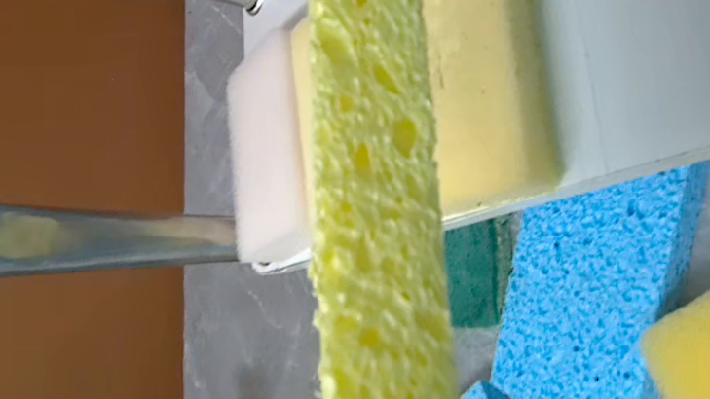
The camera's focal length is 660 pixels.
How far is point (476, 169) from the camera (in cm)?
24.0
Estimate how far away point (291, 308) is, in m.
0.50
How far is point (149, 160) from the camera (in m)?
0.75
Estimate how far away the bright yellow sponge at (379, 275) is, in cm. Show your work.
Actual size ~ 1.7 cm
Edge pixels: (311, 281), (445, 271)
Size in pixels = sqrt((445 - 311)**2 + (281 - 271)**2) = 134 px
Distance = focal length * actual size / size in pixels = 660 * 1.7 / 134 = 8.4 cm
